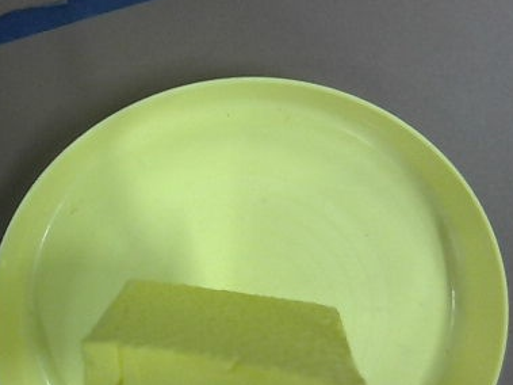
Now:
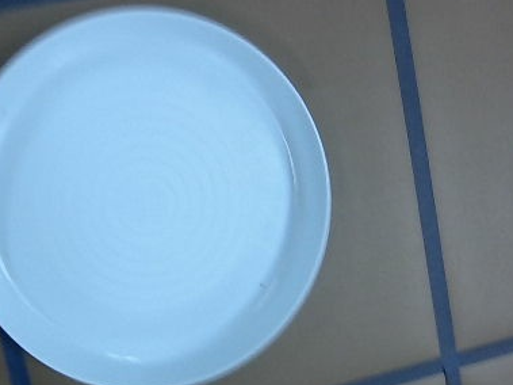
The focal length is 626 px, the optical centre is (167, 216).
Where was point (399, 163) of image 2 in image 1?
out of view
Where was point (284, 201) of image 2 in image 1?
out of view
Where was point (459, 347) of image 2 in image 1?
out of view
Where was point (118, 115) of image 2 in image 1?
out of view
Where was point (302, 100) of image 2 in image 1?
out of view
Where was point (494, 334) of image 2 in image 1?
out of view
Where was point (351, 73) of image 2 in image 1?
out of view
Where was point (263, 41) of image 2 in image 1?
out of view
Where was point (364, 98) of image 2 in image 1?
out of view
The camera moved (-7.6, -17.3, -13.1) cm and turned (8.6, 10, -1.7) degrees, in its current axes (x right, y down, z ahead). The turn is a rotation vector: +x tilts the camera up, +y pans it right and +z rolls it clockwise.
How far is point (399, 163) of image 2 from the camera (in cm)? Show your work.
In image 1: out of view, so can't triangulate
Depth ~ 34.9 cm
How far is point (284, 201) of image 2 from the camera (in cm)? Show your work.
In image 1: out of view, so can't triangulate
Depth ~ 33.7 cm
